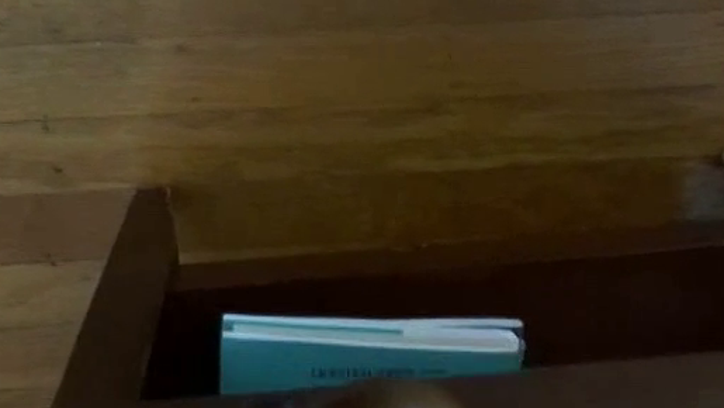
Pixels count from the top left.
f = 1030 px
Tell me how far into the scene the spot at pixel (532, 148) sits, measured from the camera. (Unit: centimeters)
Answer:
75.2 cm
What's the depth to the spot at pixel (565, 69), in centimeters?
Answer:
73.4 cm
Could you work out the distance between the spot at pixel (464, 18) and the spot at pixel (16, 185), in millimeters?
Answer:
333 mm
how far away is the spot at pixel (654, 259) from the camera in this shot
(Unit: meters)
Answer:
0.600 m
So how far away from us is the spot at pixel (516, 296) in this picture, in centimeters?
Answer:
59.7 cm
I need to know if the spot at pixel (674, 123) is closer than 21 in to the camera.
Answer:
No
